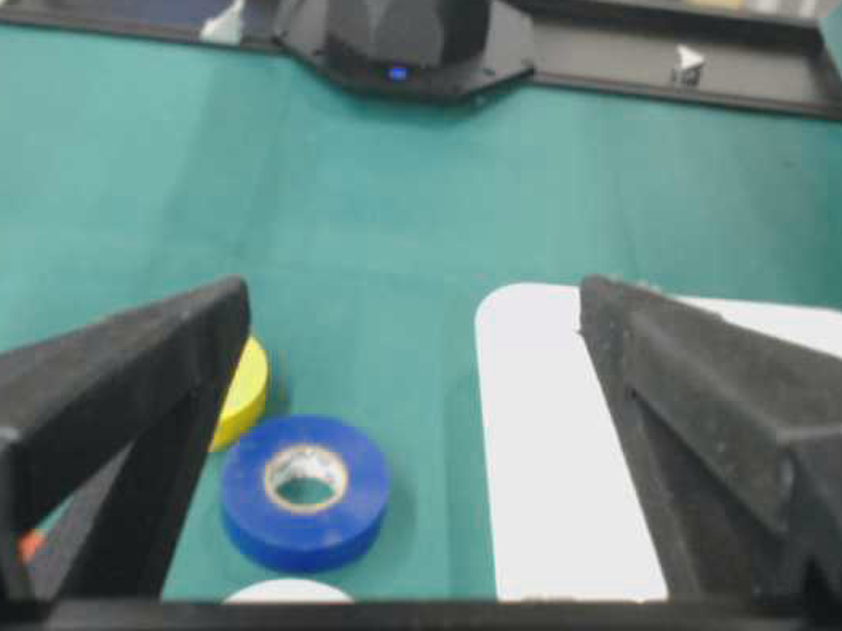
Prompt: the blue tape near (289, 535), width
Response: It's about 6.8 centimetres across.

Prompt: Tell me how far into the scene the yellow roll near (246, 395) sits, measured from the camera.
Response: Depth: 47.7 centimetres.

